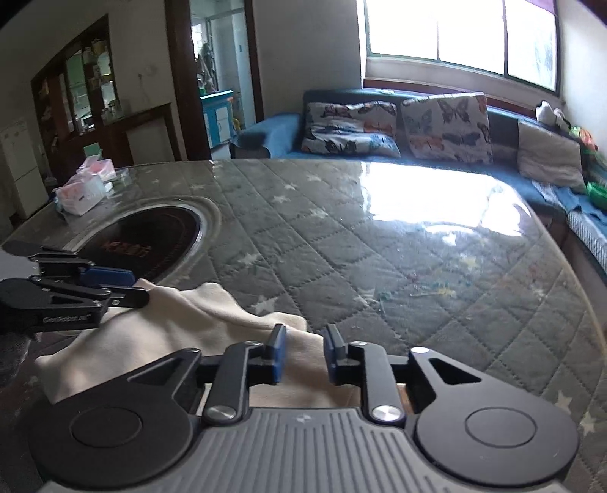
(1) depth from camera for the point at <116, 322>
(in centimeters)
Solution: 20.9 cm
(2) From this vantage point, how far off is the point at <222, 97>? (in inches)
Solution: 112.9 in
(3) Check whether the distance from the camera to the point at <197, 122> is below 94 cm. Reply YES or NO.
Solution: NO
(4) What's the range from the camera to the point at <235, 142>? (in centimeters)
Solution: 130.4 cm
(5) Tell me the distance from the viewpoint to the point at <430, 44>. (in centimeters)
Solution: 175.3 cm
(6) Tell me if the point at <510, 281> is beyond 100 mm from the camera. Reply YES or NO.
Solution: YES
